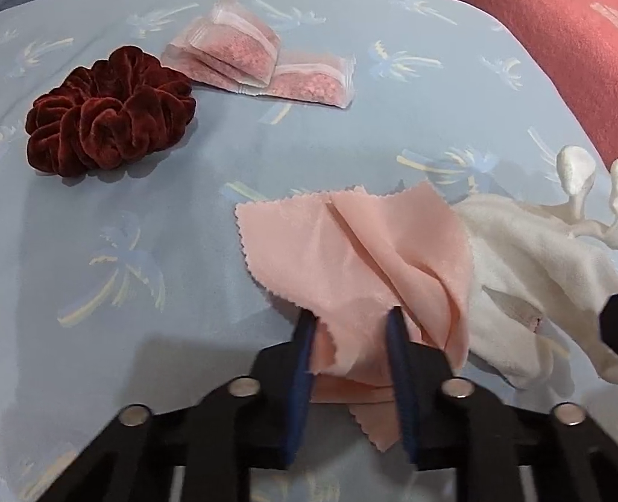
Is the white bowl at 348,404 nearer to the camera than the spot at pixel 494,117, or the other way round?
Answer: I can't answer that: there isn't a white bowl in the photo.
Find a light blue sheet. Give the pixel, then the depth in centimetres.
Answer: 44,251, 12.6 cm
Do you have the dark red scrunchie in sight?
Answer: yep
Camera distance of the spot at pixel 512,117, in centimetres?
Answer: approximately 20.0 cm
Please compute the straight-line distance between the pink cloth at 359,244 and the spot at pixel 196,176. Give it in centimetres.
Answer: approximately 7.3 cm
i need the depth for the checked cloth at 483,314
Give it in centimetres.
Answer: No checked cloth in view, so I can't say.
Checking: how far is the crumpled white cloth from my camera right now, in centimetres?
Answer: approximately 11.6 cm
